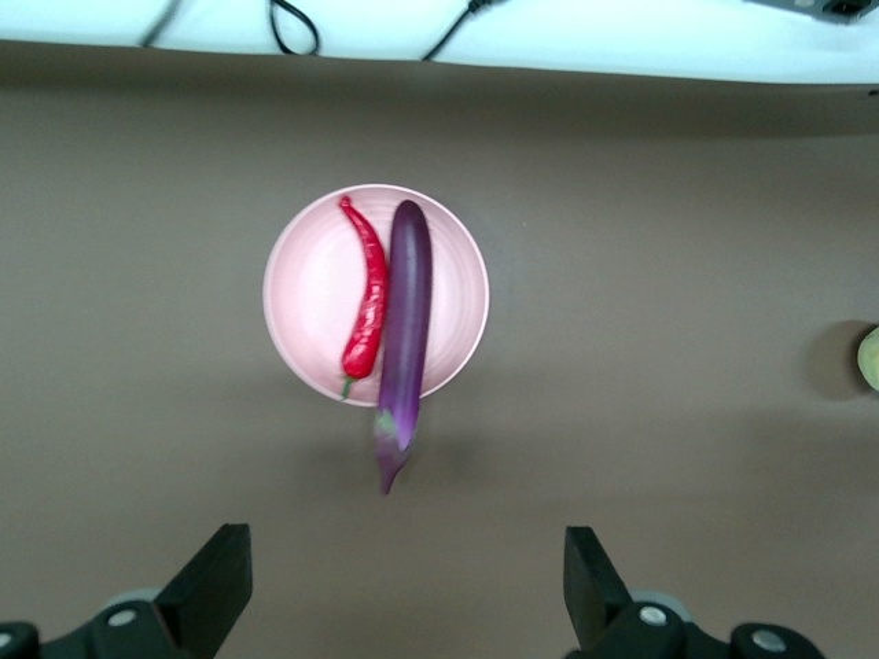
How much length does the eggplant at <409, 278> have?
=> Around 24.0 cm
Is the width of the eggplant at <409, 278> above 7 cm? Reply YES or NO.
=> NO
Could you work out the distance between the pink plate at <316, 271> and the chili pepper at <361, 350>?
=> Around 8.6 cm
